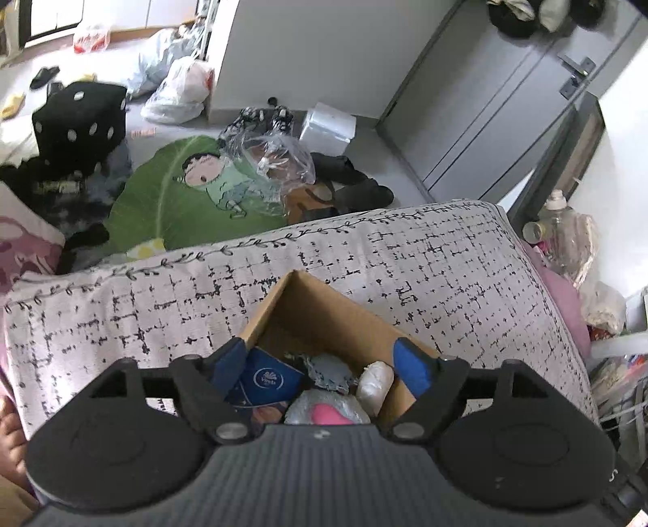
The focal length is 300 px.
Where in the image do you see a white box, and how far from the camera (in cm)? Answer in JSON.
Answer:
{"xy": [328, 126], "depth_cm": 110.2}

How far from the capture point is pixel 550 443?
4.4 cm

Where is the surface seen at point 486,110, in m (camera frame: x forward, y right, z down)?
(0.972, 0.678, -0.660)

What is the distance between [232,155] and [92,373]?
0.848 metres

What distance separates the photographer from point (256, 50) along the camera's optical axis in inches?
34.25

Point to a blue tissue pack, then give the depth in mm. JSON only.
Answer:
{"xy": [269, 379], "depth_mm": 238}

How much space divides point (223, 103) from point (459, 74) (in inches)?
39.85

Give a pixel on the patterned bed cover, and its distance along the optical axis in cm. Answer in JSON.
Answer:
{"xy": [425, 264], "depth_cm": 42.2}

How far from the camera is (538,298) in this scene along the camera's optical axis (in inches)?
19.35

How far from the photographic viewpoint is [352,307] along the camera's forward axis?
9.42 inches

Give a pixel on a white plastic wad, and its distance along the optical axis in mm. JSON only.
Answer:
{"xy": [374, 389], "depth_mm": 257}

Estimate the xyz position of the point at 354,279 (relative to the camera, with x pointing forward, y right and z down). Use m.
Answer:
(0.362, 0.040, 0.009)

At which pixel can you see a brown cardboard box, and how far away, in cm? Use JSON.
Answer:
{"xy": [324, 312], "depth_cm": 25.7}

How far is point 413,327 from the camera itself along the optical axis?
0.361m

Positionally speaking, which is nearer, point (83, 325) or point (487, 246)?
point (83, 325)

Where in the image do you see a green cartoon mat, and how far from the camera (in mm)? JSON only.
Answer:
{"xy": [177, 199], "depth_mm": 838}

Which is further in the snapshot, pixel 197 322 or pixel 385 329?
pixel 197 322

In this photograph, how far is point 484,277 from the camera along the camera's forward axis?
1.506ft

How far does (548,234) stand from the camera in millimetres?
675

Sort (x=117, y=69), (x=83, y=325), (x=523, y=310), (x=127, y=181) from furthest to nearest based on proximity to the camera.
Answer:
(x=117, y=69), (x=127, y=181), (x=523, y=310), (x=83, y=325)

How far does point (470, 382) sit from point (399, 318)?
28.1 cm

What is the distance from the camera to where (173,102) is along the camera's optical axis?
2.992 feet

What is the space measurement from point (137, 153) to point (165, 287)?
88.8cm
